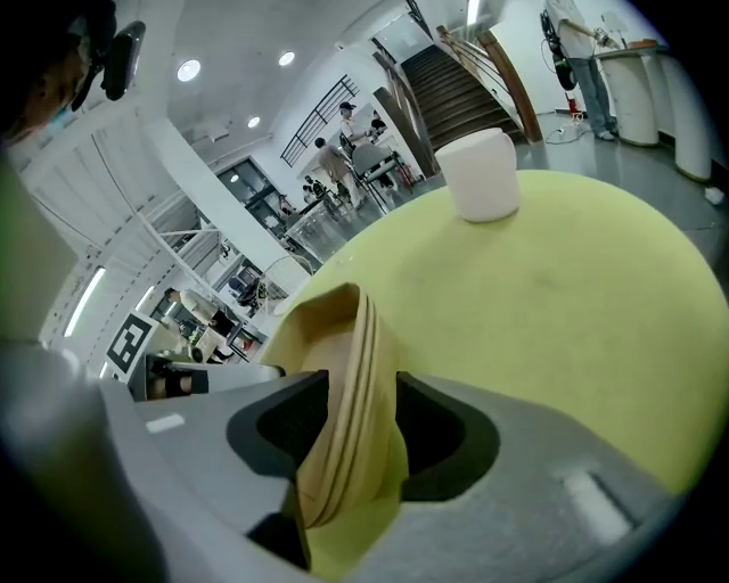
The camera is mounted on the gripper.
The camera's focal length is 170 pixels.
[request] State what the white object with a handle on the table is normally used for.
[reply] It is normally used for holding drinks.
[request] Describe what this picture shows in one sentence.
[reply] A gripper holds a tan, layered container at a round yellow-green table with a white mug on it, while people work in a large room with a staircase behind.
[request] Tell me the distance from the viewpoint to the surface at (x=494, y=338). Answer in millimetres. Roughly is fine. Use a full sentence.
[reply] The camera depth at the surface at (x=494, y=338) is 100mm.
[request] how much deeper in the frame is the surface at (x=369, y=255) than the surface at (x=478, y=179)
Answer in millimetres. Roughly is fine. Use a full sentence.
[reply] Measured from the camera, the surface at (x=369, y=255) sits behind the surface at (x=478, y=179) by 170mm.
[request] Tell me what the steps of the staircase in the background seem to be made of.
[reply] Dark wood, by the look of it.
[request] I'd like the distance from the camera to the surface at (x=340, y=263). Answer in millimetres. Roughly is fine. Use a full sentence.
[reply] In camera coordinates, the surface at (x=340, y=263) has a depth of 370mm.
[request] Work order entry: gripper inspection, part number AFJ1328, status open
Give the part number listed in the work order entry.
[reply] The part number listed is AFJ1328.
